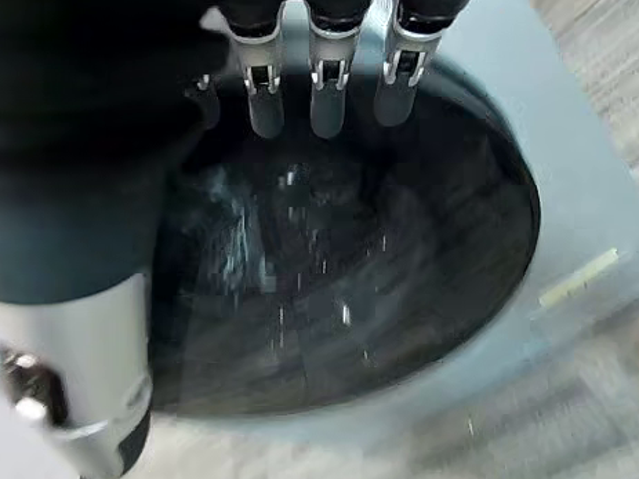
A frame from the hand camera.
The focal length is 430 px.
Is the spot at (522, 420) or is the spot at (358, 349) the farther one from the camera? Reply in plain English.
It's the spot at (522, 420).
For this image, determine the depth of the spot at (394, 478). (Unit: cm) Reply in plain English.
It's roughly 65.9 centimetres from the lens.
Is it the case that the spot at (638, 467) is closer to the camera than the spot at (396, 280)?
no
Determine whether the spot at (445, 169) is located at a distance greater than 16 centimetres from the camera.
yes
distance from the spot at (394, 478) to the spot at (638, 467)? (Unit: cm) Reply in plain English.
Straight line: 30.7 centimetres.
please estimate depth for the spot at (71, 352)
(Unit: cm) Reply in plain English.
The depth is 6.6 centimetres.
